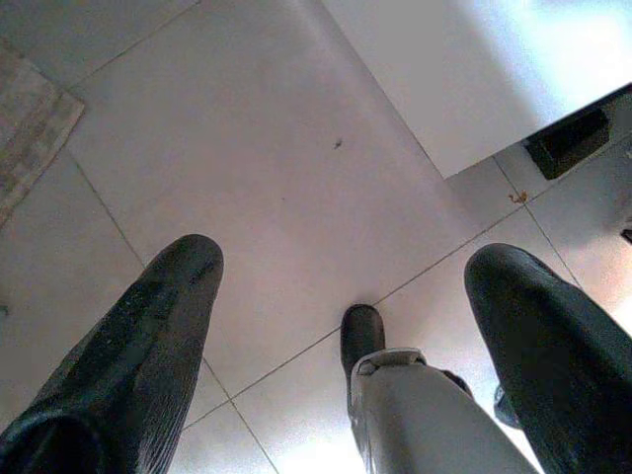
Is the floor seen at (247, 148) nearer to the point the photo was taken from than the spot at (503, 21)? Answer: no
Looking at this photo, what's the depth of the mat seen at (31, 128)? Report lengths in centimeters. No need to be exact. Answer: 66
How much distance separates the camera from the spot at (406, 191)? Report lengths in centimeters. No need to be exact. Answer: 63
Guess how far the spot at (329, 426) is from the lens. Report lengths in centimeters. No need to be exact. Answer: 63
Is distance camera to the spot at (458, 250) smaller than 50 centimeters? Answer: no
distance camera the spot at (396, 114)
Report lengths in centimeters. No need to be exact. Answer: 63
